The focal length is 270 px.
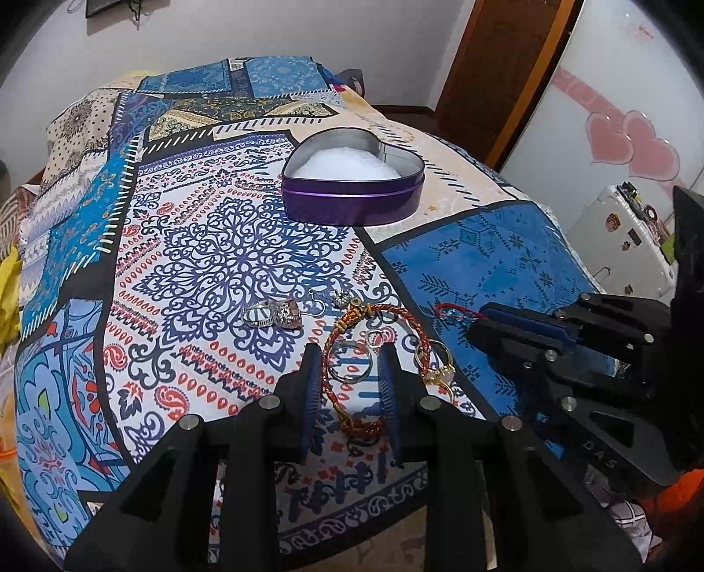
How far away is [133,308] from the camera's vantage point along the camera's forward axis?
0.112 meters

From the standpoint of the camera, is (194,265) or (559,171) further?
(559,171)

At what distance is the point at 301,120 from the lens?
0.278 meters

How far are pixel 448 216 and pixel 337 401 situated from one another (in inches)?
5.95

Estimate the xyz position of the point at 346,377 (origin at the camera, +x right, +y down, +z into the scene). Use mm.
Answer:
(-3, 45, 124)

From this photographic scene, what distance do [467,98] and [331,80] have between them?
152.7 centimetres

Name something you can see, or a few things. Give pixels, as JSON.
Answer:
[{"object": "red-and-gold braided bangle", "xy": [374, 357]}, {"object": "red cord", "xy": [456, 311]}, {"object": "purple heart-shaped tin", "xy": [354, 176]}, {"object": "thin silver hoop", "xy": [352, 363]}]

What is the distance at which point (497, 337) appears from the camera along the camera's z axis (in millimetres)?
123

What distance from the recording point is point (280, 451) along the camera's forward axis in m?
0.065

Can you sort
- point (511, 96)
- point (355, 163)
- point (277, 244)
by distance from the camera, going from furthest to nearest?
point (511, 96) > point (355, 163) > point (277, 244)

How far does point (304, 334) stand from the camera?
13.6 cm

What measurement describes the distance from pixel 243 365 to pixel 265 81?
0.699m

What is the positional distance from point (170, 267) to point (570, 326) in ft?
0.796

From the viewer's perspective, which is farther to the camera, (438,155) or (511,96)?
(511,96)

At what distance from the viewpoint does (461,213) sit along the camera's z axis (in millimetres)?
195

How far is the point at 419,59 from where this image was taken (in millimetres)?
1411

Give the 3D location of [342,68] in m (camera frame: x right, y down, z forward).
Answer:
(-0.063, -1.319, 1.276)

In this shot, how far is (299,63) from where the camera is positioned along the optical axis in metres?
0.549
